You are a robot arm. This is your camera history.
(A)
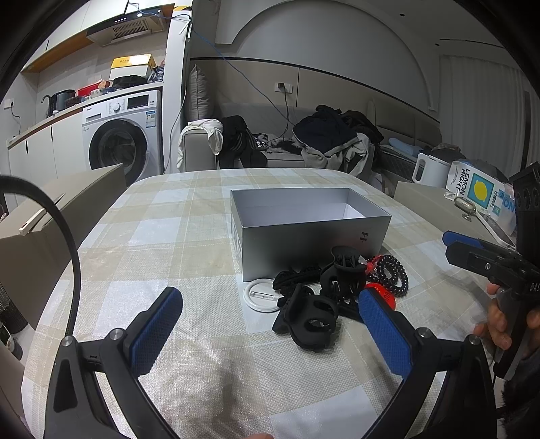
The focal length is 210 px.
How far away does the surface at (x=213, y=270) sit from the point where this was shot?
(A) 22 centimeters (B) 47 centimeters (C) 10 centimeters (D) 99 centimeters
A

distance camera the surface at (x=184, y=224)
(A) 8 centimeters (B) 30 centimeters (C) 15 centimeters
B

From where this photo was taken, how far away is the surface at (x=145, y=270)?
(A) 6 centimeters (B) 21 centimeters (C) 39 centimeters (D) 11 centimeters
B

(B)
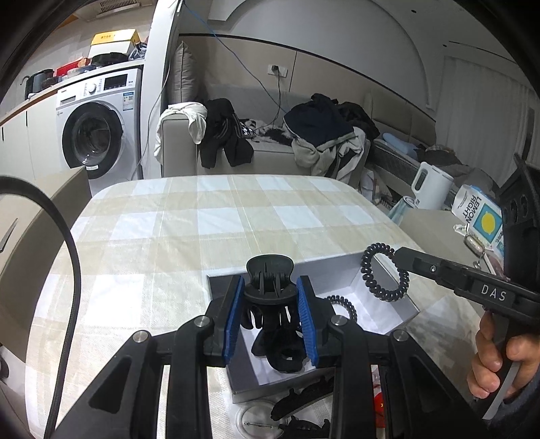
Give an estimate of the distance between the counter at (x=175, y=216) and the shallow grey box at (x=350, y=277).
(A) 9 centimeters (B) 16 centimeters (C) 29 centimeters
C

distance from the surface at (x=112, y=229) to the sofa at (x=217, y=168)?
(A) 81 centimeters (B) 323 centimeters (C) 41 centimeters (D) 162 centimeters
A

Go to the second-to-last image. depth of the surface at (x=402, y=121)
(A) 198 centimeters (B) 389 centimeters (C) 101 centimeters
A

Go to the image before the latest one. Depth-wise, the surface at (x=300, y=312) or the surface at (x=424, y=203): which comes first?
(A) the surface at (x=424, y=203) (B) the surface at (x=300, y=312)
B

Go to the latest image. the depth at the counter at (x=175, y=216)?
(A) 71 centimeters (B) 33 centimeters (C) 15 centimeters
B

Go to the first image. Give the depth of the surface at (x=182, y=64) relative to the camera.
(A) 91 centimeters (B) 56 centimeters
A

